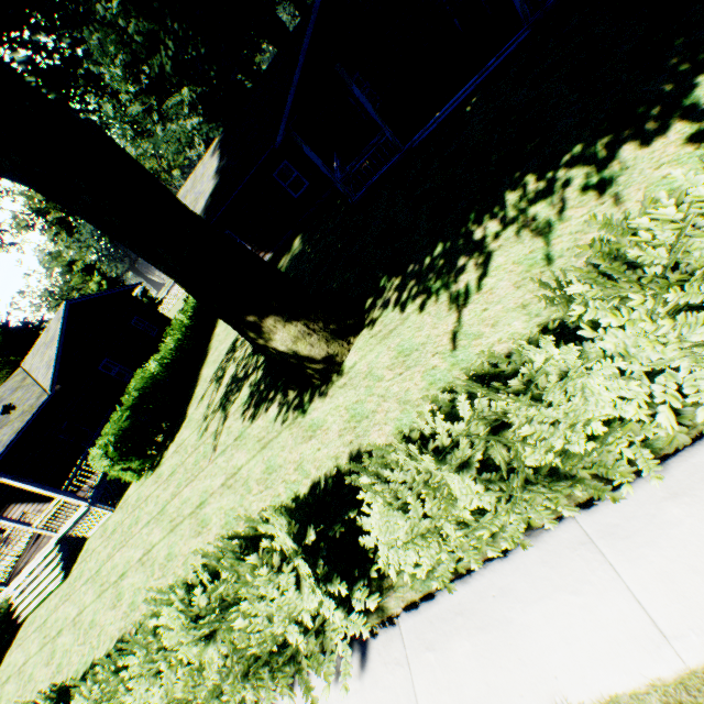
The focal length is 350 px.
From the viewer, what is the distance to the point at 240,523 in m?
7.47

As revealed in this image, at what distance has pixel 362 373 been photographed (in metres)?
7.27

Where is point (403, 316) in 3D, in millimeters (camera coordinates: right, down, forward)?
(1068, -747, 7352)

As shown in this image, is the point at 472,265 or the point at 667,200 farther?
the point at 472,265

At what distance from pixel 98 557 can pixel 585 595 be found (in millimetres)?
16144

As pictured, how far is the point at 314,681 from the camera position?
13.9 ft

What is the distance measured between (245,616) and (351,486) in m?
2.19

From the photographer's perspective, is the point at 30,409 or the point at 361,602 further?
the point at 30,409

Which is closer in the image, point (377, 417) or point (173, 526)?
point (377, 417)

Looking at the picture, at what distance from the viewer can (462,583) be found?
3.66 metres

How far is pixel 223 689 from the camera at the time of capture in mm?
4395

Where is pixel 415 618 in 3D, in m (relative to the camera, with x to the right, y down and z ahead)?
(0.68, 2.88, 3.81)

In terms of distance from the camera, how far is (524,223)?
6219mm

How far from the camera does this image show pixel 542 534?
3398mm

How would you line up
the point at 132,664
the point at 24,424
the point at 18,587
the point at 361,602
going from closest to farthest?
the point at 361,602 < the point at 132,664 < the point at 24,424 < the point at 18,587

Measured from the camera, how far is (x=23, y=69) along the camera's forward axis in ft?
27.1

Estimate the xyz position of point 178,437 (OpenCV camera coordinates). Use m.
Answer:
(-6.92, 3.41, 14.06)

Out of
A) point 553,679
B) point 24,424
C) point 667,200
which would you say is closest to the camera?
point 553,679

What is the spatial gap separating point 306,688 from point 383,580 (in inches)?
54.4

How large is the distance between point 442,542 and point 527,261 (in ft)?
14.4

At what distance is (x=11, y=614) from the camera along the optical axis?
52.5 feet

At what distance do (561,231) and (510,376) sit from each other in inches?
123

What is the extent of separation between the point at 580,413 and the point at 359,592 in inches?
128
